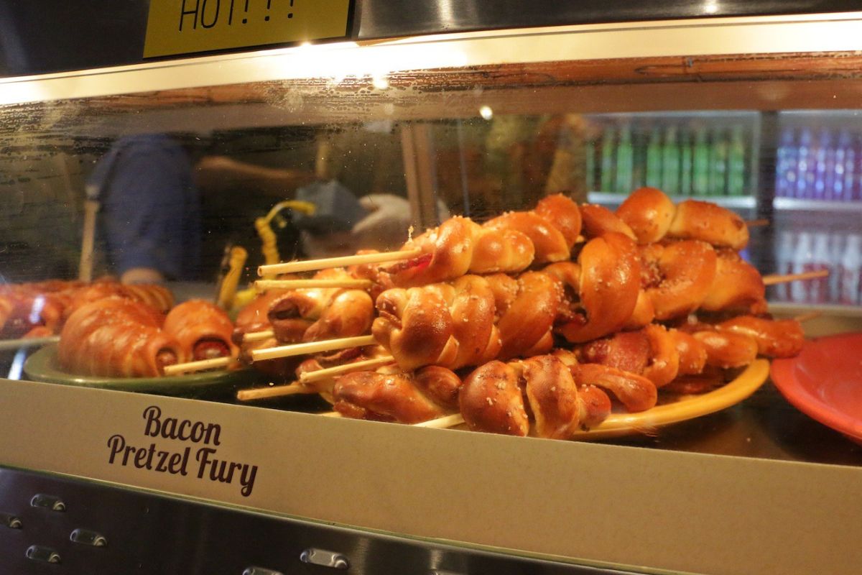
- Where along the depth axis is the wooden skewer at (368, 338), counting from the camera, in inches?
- 20.0 inches
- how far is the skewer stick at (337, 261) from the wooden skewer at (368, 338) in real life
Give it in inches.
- 1.8 inches
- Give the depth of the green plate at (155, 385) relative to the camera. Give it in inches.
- 20.0 inches
